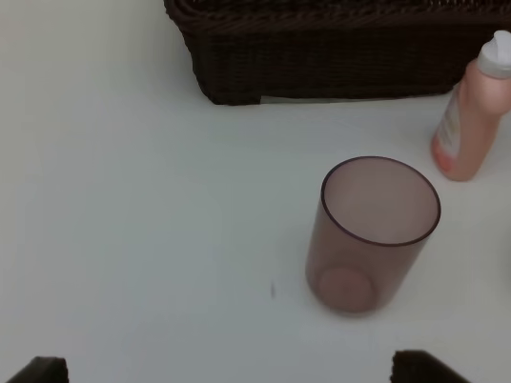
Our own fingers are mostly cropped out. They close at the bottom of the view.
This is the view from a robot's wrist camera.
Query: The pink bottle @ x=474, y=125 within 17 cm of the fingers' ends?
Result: no
